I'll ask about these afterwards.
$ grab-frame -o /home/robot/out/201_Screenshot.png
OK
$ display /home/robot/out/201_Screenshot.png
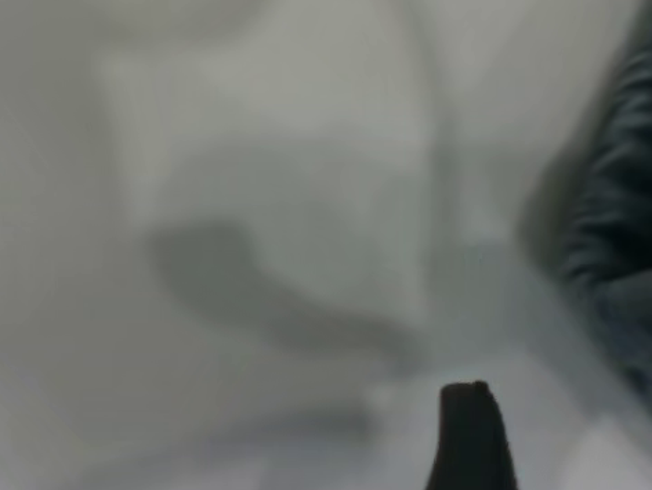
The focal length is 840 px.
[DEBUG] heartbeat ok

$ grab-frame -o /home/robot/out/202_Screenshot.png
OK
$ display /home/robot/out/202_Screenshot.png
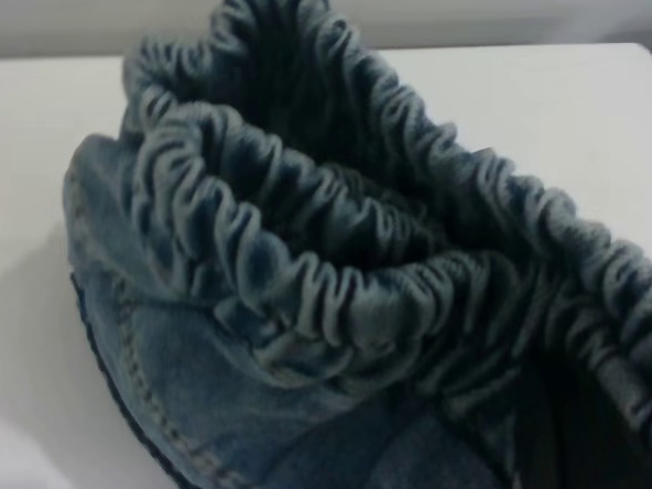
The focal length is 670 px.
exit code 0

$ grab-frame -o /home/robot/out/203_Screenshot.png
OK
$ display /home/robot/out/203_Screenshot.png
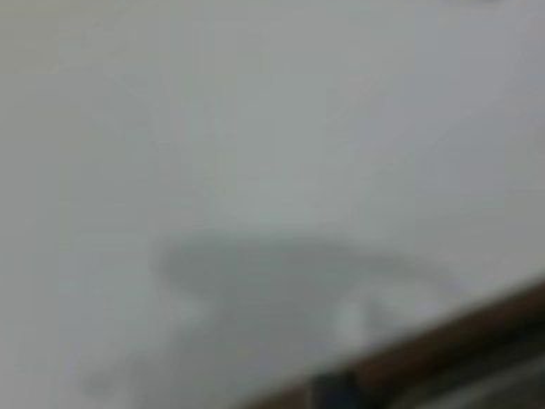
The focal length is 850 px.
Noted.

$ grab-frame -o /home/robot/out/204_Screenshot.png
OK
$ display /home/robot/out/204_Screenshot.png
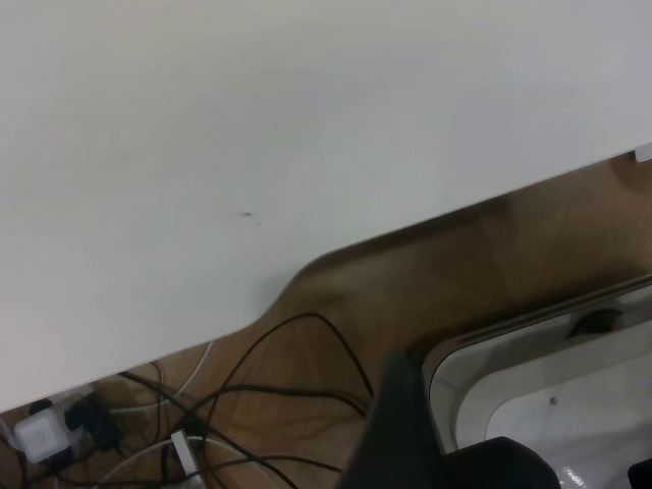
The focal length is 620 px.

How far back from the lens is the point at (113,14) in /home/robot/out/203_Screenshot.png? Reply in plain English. Close to 43.8cm.
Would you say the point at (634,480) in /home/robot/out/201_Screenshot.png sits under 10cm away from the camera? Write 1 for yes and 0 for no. 0
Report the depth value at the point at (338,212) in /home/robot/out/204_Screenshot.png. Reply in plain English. It's about 33.8cm away.
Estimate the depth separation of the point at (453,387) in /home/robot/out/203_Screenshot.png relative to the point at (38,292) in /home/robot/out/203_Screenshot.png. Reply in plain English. Roughly 79.0cm.
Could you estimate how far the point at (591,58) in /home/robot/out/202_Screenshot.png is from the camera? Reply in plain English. Close to 56.6cm.
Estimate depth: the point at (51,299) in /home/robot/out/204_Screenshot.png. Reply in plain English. It's roughly 32.8cm from the lens.
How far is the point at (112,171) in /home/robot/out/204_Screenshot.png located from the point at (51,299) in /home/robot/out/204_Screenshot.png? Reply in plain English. 7.5cm or so.
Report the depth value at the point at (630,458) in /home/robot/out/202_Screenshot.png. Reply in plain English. I'd say 9.0cm.
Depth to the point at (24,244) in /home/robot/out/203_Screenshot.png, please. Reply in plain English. The camera is 41.8cm from the point at (24,244) in /home/robot/out/203_Screenshot.png.
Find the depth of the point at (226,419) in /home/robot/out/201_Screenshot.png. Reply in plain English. Its depth is about 13.0cm.
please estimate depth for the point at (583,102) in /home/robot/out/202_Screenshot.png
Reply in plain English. Looks like 53.3cm.
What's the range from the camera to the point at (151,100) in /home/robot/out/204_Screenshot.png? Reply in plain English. The depth is 34.2cm.
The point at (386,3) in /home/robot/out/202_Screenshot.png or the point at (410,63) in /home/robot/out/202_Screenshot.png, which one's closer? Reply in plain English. The point at (410,63) in /home/robot/out/202_Screenshot.png, it seems.
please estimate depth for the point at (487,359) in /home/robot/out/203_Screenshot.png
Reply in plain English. I'd estimate 126.3cm.
